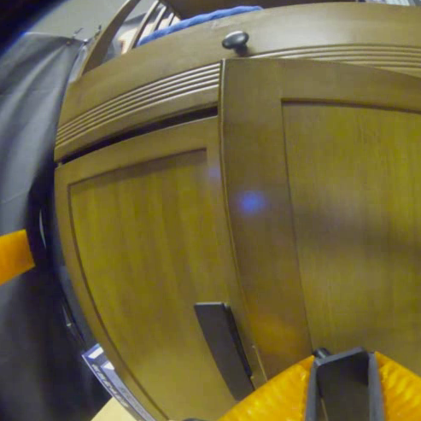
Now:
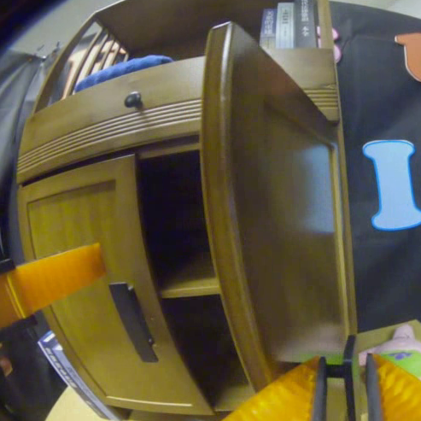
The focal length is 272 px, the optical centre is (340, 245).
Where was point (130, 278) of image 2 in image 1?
[226, 290]
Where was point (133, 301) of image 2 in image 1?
[231, 323]
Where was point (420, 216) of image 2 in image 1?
out of view
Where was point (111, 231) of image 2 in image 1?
[197, 222]
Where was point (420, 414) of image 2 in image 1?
on the gripper
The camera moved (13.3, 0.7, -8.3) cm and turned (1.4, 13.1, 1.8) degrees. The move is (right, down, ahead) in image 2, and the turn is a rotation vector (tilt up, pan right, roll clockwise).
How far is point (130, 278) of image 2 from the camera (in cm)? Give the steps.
Match in image 1: (226, 290)
Lens distortion: too large to triangulate
Estimated depth ~ 30.1 cm
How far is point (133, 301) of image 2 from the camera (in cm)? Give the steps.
Match in image 1: (231, 323)
Lens distortion: too large to triangulate
Estimated depth ~ 29.3 cm
